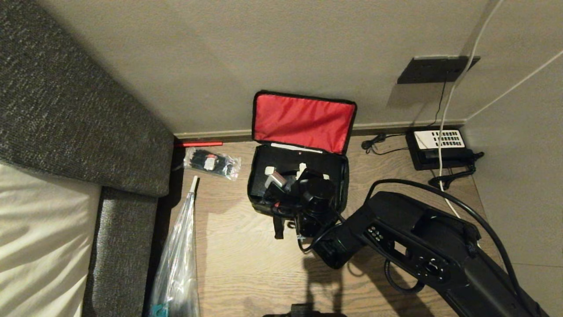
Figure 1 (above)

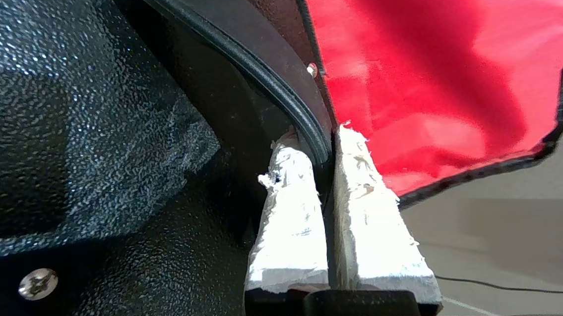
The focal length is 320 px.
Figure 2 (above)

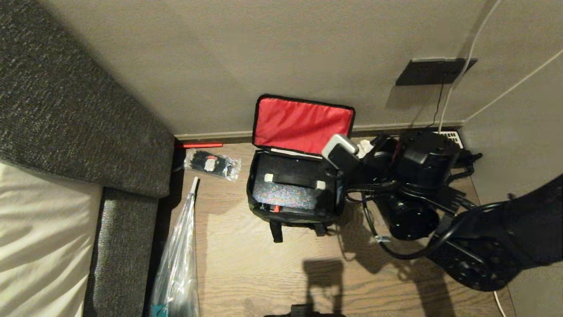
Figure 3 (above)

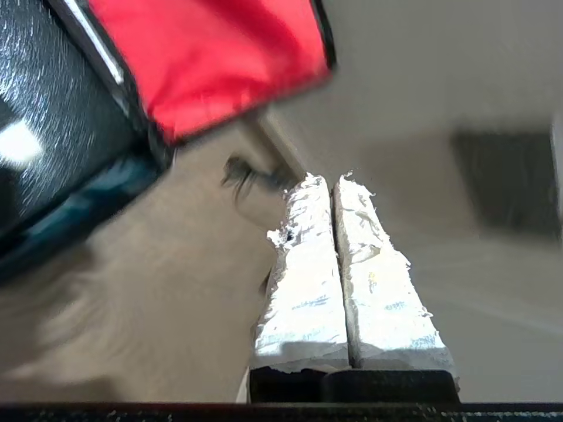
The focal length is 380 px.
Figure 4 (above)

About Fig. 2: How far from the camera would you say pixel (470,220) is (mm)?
446 mm

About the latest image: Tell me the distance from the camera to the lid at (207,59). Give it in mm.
362 mm

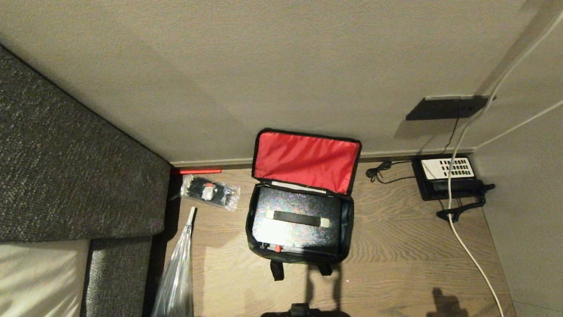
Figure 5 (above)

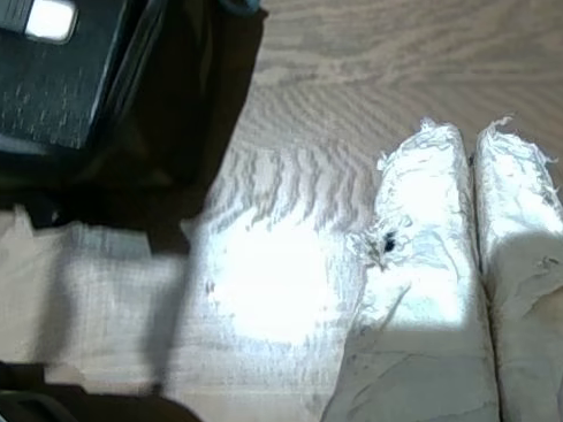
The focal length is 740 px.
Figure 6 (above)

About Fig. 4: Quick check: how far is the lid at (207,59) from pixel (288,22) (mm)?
83 mm

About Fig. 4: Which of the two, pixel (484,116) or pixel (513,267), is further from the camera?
pixel (513,267)

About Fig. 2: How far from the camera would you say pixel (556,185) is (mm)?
341 mm

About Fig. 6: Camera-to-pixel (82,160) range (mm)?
530 mm

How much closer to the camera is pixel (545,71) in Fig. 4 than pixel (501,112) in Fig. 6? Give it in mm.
346 mm

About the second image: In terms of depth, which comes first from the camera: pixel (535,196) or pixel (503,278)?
pixel (535,196)

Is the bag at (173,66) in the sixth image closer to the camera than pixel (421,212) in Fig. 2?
no

